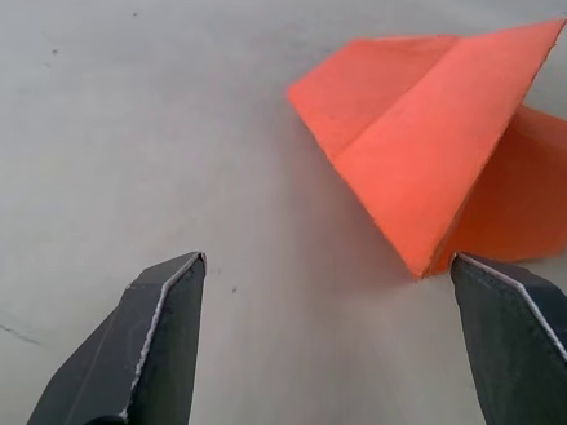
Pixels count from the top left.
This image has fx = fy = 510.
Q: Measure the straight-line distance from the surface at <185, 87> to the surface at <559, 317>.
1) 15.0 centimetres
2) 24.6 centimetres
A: 1)
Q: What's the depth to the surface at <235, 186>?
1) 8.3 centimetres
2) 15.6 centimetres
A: 2)
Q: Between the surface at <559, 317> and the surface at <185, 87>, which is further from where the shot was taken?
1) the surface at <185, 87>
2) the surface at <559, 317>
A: 1)
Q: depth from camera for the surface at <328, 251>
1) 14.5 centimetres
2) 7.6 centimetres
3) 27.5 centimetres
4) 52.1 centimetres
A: 1)
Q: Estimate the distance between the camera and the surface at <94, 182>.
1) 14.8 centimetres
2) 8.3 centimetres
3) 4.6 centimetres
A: 1)
